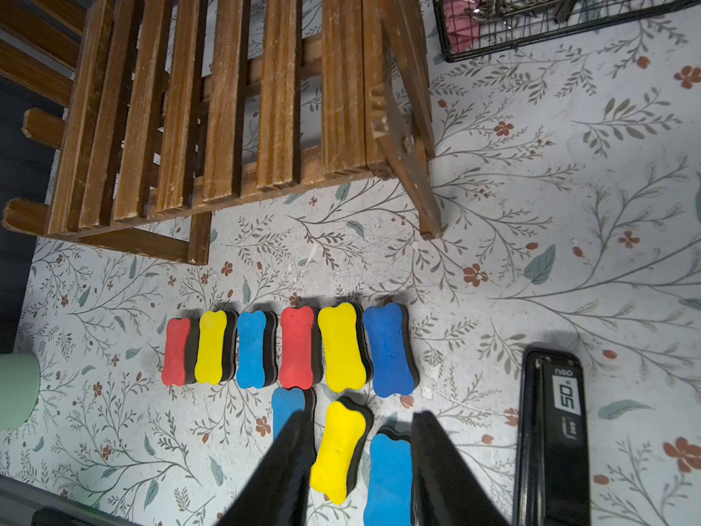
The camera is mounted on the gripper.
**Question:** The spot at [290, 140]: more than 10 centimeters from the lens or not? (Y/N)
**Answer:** Y

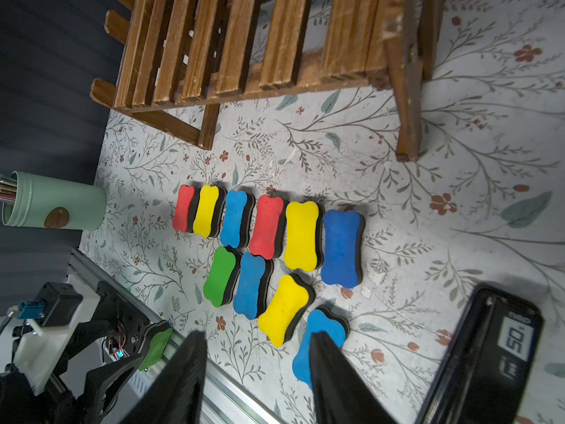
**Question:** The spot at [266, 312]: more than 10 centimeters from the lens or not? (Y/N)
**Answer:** Y

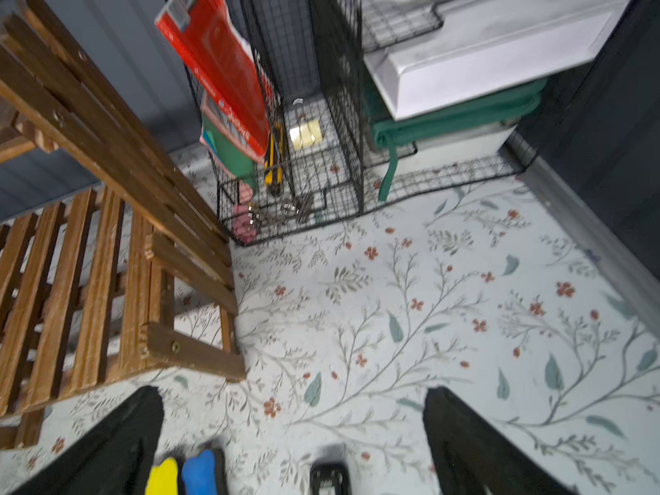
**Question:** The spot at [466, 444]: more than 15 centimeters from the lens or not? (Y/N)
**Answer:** N

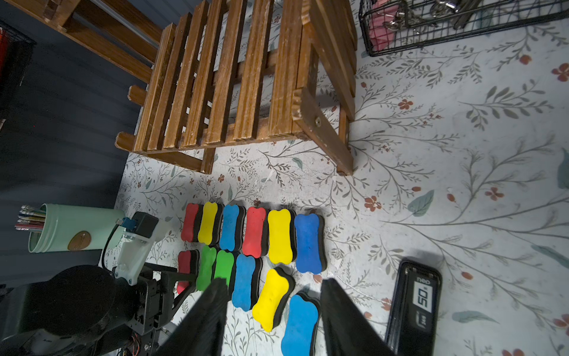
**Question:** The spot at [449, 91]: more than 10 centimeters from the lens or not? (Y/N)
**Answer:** Y

